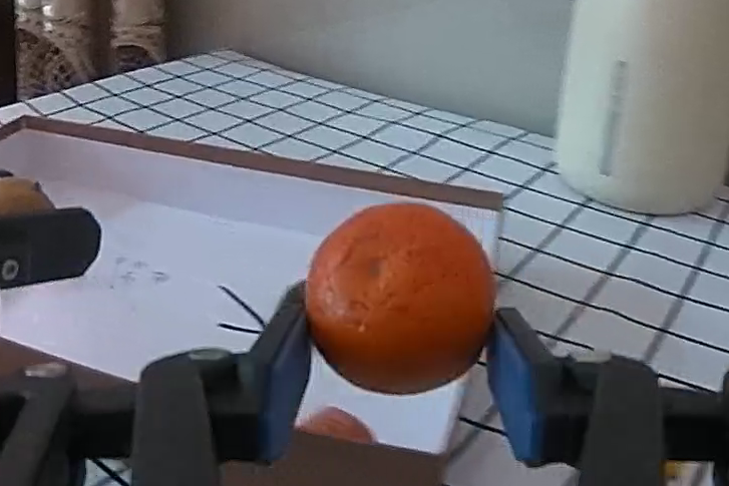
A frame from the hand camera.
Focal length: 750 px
If the orange at (398, 282) were picked up and set down at the tray at (209, 232), it would have traveled across the image to the left.
toward the orange at (398, 282), the camera-relative depth direction for the tray at (209, 232): closer
